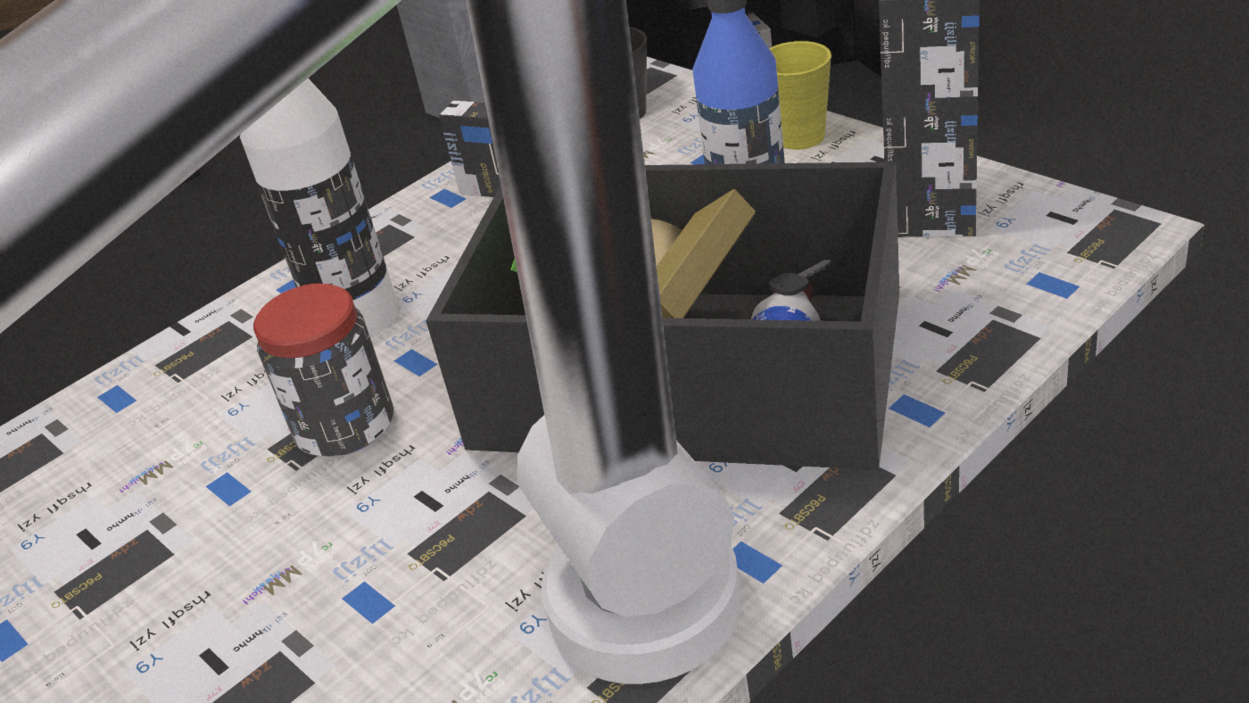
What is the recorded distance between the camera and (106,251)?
105.38 inches

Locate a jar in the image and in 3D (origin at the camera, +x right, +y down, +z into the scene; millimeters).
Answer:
(323, 369), at (-213, 13, 934)

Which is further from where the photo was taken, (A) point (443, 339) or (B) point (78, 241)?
(A) point (443, 339)

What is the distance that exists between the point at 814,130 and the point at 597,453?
61.4 centimetres

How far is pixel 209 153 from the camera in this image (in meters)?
0.456

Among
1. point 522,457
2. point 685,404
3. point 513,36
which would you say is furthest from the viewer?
point 685,404

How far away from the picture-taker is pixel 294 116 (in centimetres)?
98.5

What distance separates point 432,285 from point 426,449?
21.6 cm

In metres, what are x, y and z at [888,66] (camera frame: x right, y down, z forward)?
(0.201, -0.217, 1.007)

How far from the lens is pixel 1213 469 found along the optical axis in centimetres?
176.6

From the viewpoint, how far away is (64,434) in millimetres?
1062

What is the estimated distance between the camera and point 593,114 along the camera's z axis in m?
0.587

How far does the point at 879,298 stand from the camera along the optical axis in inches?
33.82

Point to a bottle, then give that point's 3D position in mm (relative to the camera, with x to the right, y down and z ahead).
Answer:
(319, 202), at (-235, -115, 1021)

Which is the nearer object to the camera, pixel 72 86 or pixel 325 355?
pixel 72 86

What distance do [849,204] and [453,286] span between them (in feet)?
0.992

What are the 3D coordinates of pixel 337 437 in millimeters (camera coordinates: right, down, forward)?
(-210, 63, 971)

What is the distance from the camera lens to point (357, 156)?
2834mm

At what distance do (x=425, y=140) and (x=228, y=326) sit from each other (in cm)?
175.1
